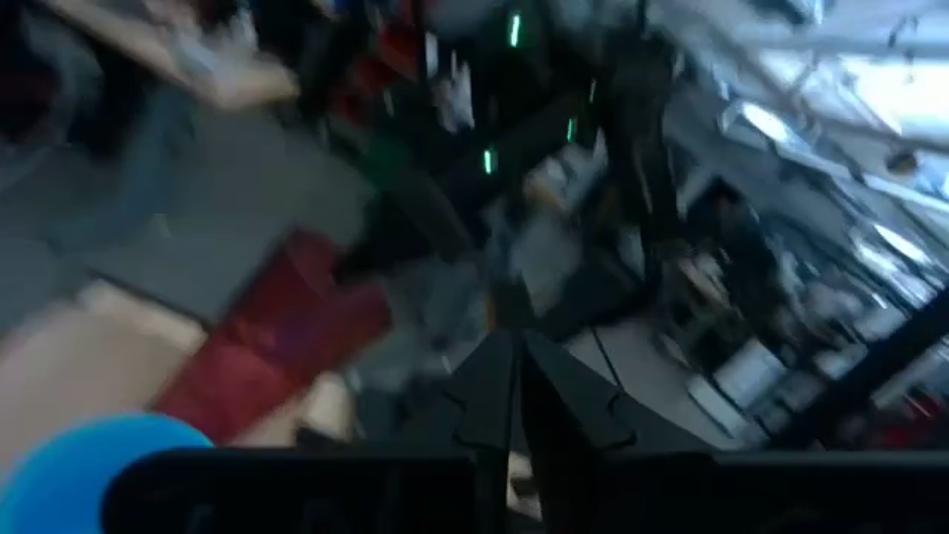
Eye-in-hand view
(1) how far left-right is the blue mug at pixel (103, 460) relative to the hand
(in cm) Roughly is fine. Return JSON. Count right as positive.
Solution: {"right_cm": -19}
(2) What is the forward (approach-axis) distance from the jaw tips to the blue mug at pixel (103, 460)? (in cm) Roughly is fine. Return JSON.
Solution: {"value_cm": 8}
